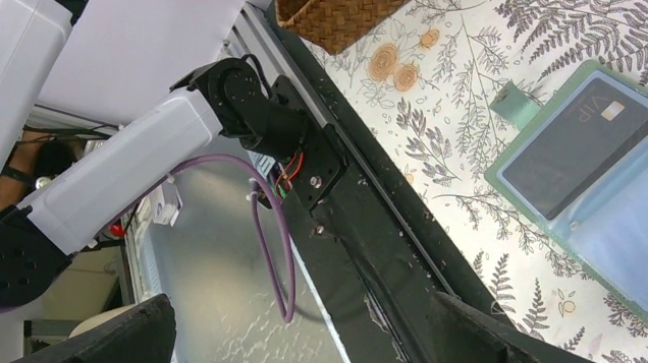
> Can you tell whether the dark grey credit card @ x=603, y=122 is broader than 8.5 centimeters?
No
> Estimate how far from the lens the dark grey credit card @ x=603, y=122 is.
28.2 centimeters
